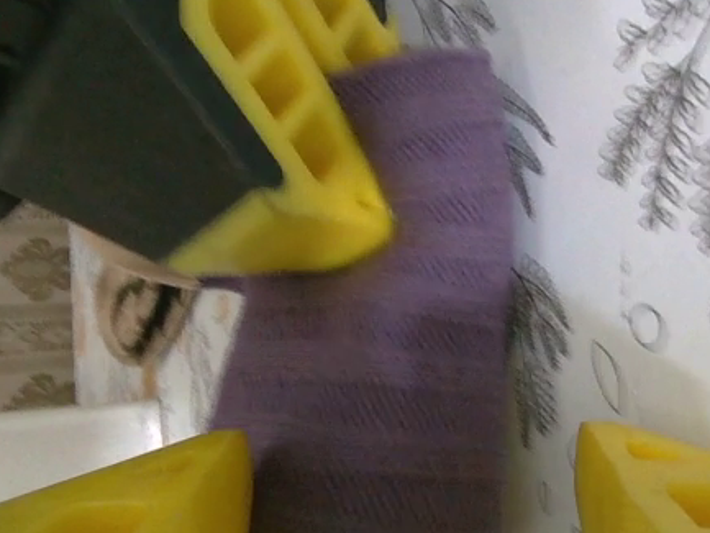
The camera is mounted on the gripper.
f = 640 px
Estimate depth: the purple sock at (377, 374).
Answer: 102 millimeters.
is the camera less than 50 millimeters away from the point at (264, 281)
Answer: No.
Depth of the point at (99, 412) from the viewer?
Answer: 323 millimeters.
Need the closer of the point at (212, 525) and the point at (517, 351) to the camera.
Answer: The point at (212, 525).
Tell me the distance between the camera and the point at (630, 392).
Answer: 97 millimeters.
Quick one: depth of the point at (156, 445)?
Answer: 332 millimeters.
What's the z-distance of the point at (2, 77) from the camera?
Answer: 109 millimeters.
